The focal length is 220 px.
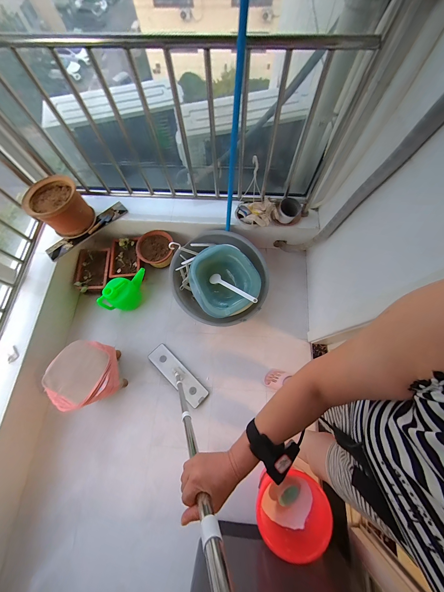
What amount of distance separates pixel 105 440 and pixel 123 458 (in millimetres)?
140

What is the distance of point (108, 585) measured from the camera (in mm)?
1021

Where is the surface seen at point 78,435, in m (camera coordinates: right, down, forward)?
(-0.790, 0.768, 1.197)

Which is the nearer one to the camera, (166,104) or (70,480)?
(70,480)

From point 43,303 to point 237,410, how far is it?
119.3 cm

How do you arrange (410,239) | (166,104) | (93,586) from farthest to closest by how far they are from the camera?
1. (166,104)
2. (93,586)
3. (410,239)

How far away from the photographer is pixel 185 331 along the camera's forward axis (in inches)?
51.01

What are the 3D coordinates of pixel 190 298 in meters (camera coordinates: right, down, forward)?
(-0.190, 0.017, 1.298)

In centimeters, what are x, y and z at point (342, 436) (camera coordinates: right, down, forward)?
(24.4, 28.3, 43.8)

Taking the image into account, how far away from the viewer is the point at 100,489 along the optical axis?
1.16 m

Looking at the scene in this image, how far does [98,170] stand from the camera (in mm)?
1294

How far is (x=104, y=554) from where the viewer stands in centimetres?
107.3

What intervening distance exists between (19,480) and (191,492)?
137.3cm

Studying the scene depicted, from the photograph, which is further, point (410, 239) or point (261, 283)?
point (261, 283)

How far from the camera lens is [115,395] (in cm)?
121.9

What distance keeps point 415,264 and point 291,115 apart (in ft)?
3.16

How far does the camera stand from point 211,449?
1.05 metres

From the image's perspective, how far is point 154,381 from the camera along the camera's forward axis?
4.047ft

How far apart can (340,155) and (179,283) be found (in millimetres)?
1001

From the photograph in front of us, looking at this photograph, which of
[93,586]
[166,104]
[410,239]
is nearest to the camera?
[410,239]

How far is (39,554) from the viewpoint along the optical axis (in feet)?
3.39

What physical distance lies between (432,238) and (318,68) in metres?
0.95
